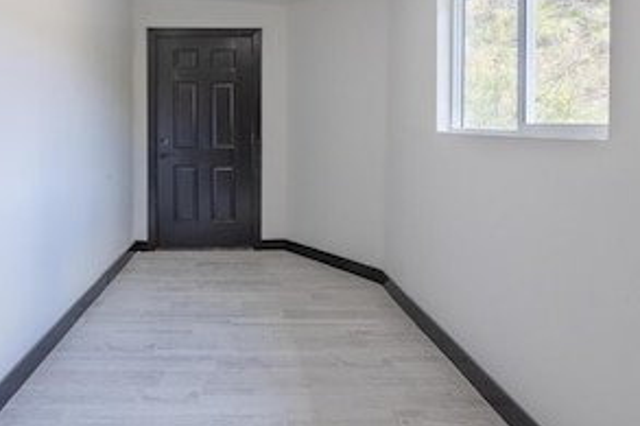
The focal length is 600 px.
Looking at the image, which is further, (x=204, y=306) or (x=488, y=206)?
(x=204, y=306)

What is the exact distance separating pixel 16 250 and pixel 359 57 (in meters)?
2.79

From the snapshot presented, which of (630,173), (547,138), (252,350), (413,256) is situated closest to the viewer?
(630,173)

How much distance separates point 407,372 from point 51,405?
149 cm

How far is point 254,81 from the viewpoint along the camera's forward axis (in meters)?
5.13

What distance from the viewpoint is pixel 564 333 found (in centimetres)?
203

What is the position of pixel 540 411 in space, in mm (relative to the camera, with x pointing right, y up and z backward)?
(699, -627, -2197)

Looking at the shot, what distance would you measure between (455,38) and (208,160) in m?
2.67

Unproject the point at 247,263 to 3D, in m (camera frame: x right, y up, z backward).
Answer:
(-0.59, -0.37, -4.82)

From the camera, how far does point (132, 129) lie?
482 cm

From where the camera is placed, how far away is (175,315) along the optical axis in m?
3.48

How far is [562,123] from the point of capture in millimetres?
2113

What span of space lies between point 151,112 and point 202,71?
0.56m

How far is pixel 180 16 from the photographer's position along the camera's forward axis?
16.0 ft

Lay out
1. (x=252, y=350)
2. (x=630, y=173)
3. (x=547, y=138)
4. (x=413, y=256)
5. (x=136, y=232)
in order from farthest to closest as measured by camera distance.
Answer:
(x=136, y=232), (x=413, y=256), (x=252, y=350), (x=547, y=138), (x=630, y=173)

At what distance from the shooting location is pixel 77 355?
2.84 m

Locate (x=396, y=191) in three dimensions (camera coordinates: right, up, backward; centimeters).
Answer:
(46, 16, -393)

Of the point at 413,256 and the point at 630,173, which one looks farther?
the point at 413,256

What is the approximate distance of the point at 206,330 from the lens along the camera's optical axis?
325 cm

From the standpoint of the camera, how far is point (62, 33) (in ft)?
9.38

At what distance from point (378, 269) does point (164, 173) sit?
6.68 ft

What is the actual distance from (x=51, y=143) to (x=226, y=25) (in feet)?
8.45

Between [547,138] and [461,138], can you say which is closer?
[547,138]
